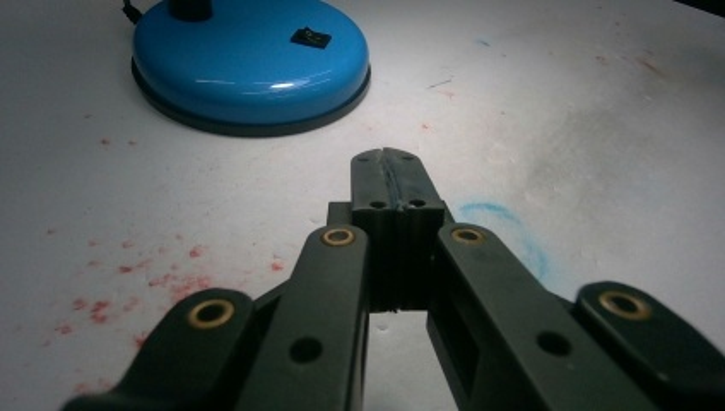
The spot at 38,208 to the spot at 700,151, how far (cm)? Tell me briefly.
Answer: ~37.2 centimeters
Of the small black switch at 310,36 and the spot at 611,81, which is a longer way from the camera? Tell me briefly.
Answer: I think the spot at 611,81.
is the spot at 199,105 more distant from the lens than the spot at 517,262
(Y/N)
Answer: Y
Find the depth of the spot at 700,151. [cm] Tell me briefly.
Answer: 24.4 centimeters, roughly.
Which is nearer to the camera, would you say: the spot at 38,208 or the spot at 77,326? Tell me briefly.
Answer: That's the spot at 77,326.
